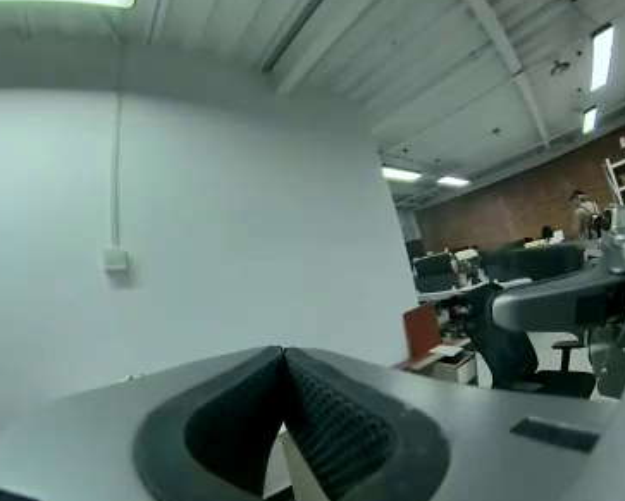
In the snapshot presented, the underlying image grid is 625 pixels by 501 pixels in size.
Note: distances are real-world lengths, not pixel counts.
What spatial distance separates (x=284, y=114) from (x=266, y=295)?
1.165 metres

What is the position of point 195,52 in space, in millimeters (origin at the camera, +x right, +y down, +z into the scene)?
(-700, -1215, 1233)

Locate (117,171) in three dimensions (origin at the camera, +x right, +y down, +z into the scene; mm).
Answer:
(-848, -334, 923)

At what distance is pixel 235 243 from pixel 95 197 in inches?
26.21

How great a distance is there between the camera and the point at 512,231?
4818 millimetres

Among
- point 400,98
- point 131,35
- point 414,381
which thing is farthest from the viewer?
point 400,98

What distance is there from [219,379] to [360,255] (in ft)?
5.626

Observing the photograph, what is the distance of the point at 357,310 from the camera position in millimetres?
1653

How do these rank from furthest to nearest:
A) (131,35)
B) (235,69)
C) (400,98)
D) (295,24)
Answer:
1. (400,98)
2. (235,69)
3. (295,24)
4. (131,35)

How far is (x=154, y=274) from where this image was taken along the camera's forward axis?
3.191 ft

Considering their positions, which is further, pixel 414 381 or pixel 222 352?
pixel 222 352

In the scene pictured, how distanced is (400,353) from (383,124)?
231.2 cm

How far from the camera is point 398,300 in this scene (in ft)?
6.376

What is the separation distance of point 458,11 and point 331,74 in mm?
1053

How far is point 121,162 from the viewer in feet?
3.067

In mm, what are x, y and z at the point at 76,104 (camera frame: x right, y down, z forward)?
(-1090, -664, 809)

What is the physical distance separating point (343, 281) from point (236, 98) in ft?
4.260

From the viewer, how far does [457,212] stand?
5.360 meters

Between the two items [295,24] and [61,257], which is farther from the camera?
[295,24]

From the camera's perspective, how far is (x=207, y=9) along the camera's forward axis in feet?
3.202

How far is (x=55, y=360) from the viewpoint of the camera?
2.244ft

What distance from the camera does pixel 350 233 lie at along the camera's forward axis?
173.8 cm
